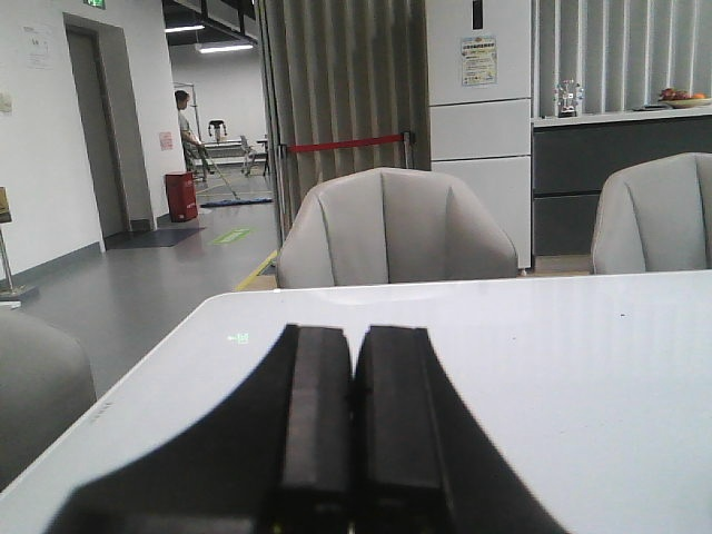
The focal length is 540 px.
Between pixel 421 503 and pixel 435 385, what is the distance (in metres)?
0.024

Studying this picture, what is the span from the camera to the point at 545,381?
1.845ft

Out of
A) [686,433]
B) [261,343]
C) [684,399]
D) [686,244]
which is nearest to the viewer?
[686,433]

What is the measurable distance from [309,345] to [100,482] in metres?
0.045

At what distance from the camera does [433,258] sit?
1172 mm

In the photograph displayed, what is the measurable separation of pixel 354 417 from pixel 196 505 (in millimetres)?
31

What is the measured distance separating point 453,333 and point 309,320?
0.209 m

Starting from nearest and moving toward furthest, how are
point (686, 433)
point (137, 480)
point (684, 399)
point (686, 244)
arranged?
point (137, 480) < point (686, 433) < point (684, 399) < point (686, 244)

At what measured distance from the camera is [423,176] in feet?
3.990

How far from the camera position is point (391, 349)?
9.9 cm

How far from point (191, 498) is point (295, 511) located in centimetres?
1.4

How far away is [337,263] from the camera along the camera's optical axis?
1172 millimetres

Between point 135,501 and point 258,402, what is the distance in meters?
0.024

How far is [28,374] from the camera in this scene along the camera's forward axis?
0.687 metres

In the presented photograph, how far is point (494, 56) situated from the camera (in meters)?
3.066

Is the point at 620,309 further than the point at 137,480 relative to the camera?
Yes

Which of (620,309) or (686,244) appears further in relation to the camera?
(686,244)

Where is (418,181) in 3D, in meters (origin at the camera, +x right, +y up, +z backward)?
(0.137, 0.133, -1.204)

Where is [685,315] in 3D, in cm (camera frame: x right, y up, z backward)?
(41.9, -9.3, -70.0)

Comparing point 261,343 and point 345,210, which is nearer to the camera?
point 261,343

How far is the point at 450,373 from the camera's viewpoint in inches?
23.44

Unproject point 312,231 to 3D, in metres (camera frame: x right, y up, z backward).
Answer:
(-0.094, 0.022, -1.140)

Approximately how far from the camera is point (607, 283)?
843 mm
